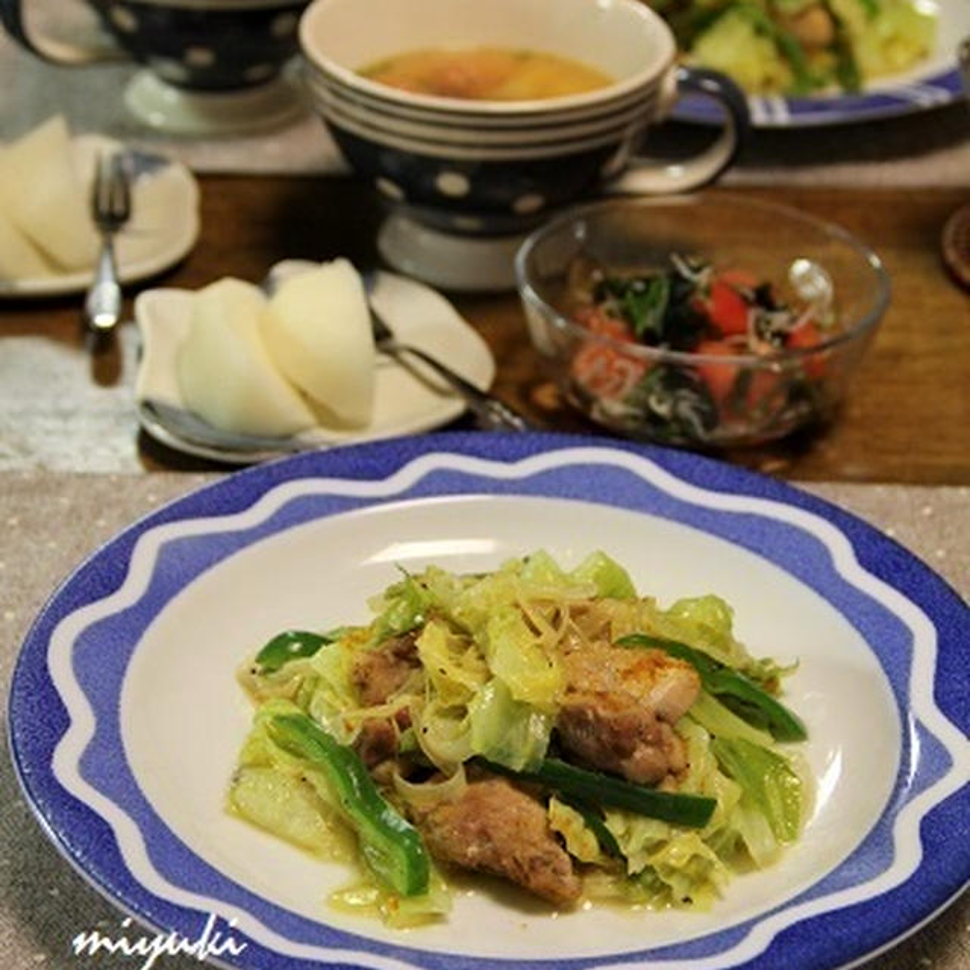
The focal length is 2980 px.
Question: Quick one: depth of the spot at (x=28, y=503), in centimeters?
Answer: The depth is 94.8 centimeters.

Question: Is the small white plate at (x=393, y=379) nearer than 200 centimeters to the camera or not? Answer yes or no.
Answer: Yes.

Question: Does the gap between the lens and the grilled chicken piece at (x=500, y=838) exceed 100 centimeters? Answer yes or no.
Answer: No.

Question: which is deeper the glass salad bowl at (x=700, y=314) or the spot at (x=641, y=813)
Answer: The glass salad bowl at (x=700, y=314) lies farther out.

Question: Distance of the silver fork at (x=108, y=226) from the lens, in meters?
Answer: The depth is 1.092 meters.

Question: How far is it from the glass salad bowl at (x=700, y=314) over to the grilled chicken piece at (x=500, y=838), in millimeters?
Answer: Roughly 304 millimeters in a straight line.

